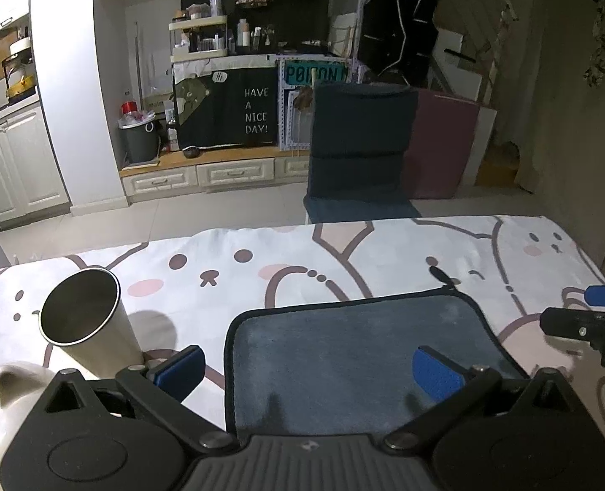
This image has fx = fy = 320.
* **depth difference (the spot at (509, 221) farther than the spot at (154, 328)):** 0.7 ft.
* **est. distance the spot at (141, 102) to the spot at (122, 83):** 0.8 ft.
* **the spot at (524, 111) depth from viewpoint:** 7.2 ft.
* **straight-line distance the spot at (101, 129) to the spot at (524, 111):** 10.9 ft.
* **front-most of the spot at (117, 410), the spot at (101, 129):** The spot at (117, 410).
* **range to the spot at (141, 102):** 6.0 ft.
* **camera depth of the spot at (122, 83):** 5.3 ft.
